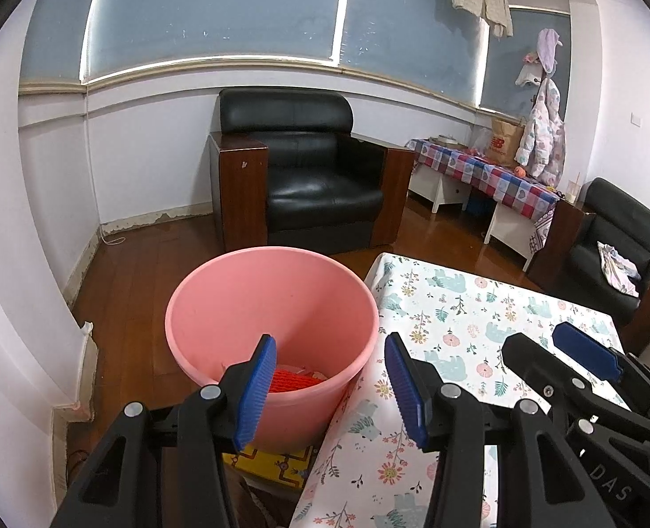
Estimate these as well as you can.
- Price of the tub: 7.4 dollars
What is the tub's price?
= 7.4 dollars
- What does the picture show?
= A room with black armchairs, a large pink tub and cloth-covered tables, with black and blue gripper parts in the foreground.
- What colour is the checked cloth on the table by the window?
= It is mainly red, blue and white.
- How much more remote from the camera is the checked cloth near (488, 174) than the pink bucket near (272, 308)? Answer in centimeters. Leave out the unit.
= 110.5
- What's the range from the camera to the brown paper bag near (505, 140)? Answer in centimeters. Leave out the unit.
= 154.8
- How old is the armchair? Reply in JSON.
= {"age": null, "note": "can't tell from the photo"}
